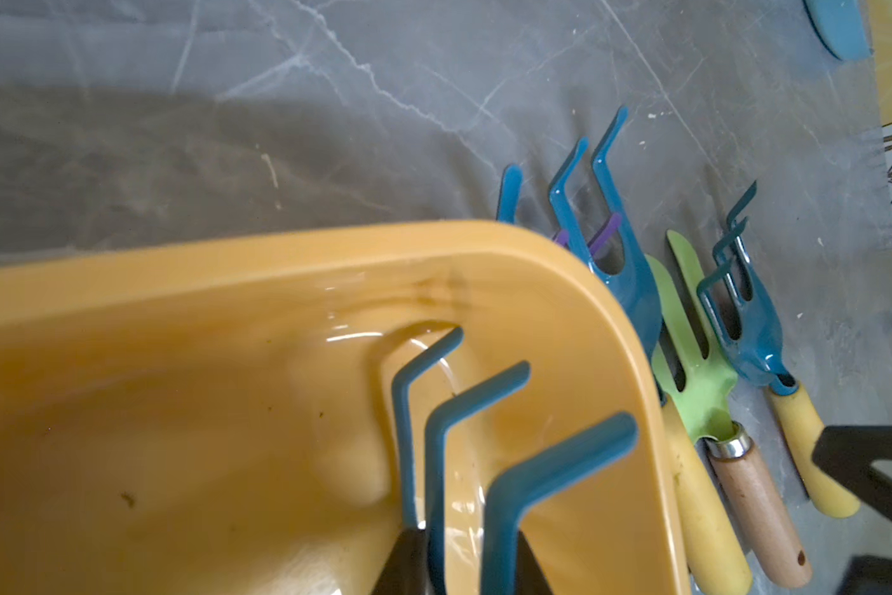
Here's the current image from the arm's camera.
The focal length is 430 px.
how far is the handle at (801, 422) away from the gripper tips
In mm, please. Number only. 272
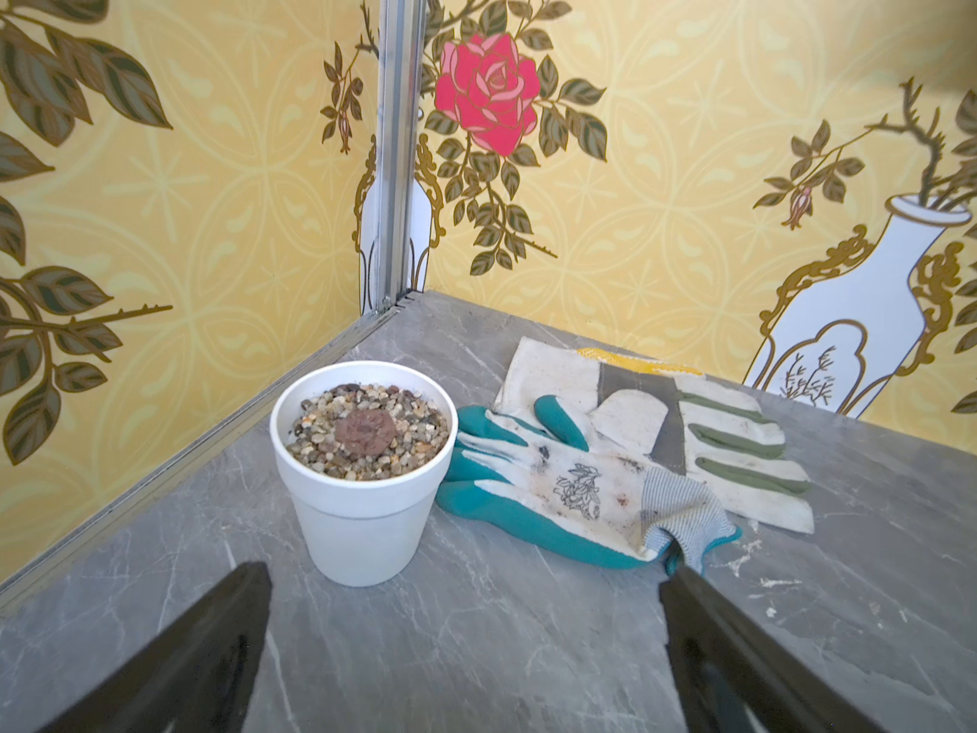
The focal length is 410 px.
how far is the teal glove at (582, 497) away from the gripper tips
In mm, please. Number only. 210
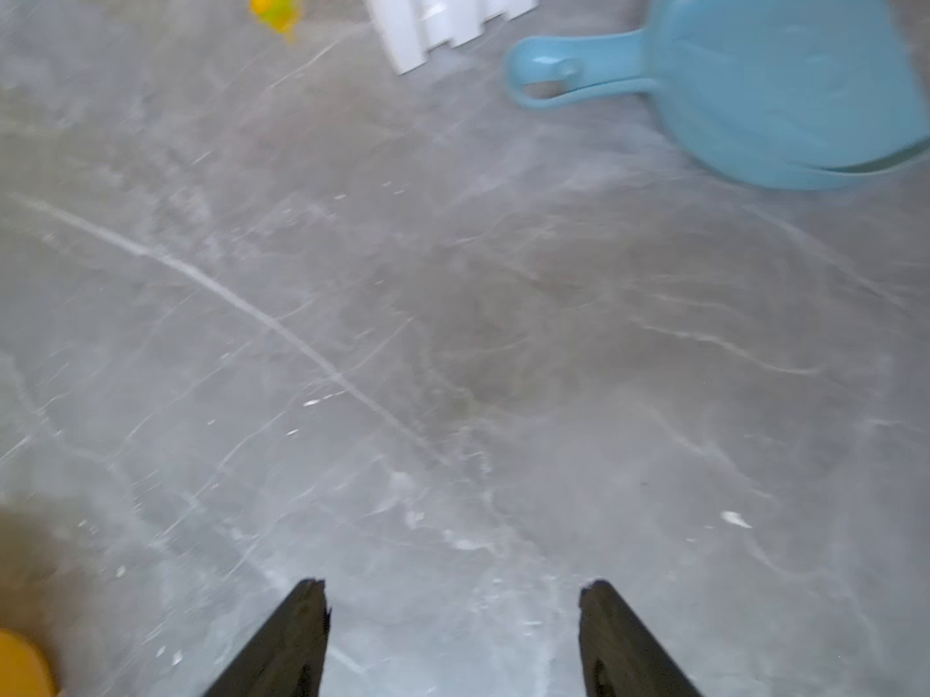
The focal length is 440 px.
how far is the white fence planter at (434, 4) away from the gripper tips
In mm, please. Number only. 275
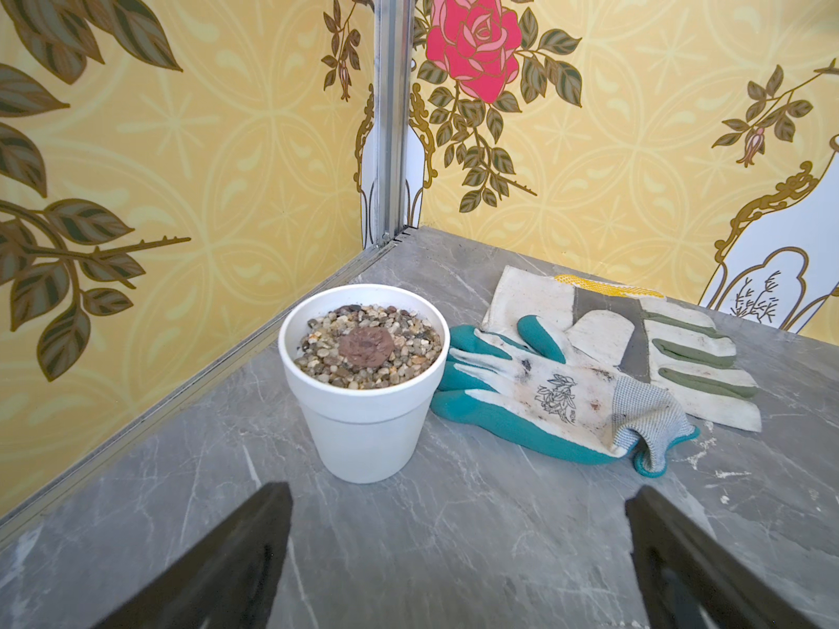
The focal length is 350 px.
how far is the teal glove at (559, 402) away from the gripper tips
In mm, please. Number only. 202
